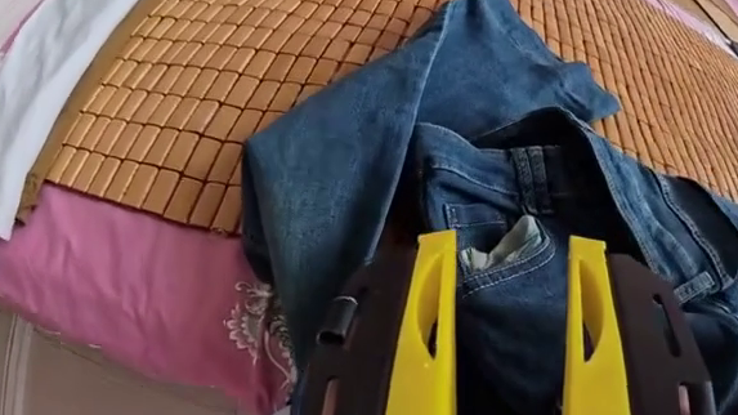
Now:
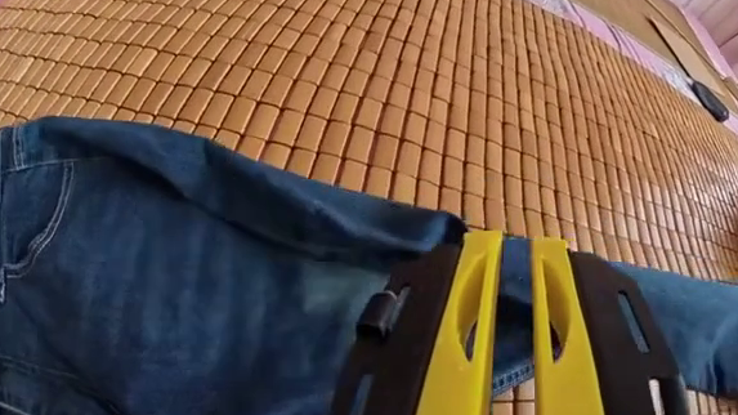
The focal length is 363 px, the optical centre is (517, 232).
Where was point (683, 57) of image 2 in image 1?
[721, 24]
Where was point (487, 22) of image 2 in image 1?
out of view
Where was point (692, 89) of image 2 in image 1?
[730, 47]
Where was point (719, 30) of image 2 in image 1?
out of view
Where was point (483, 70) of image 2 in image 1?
[564, 9]
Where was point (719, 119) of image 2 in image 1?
out of view
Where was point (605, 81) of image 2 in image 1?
[655, 29]
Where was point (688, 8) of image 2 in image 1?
out of view
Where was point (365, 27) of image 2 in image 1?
out of view
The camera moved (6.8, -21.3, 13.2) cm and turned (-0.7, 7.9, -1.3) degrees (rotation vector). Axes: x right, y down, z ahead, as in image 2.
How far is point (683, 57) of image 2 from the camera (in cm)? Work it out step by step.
Match in image 1: (721, 24)
Lens distortion: too large to triangulate
Estimated depth: about 121.9 cm
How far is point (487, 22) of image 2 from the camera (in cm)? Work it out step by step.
Match in image 1: out of view, so can't triangulate
Estimated depth: about 61.8 cm
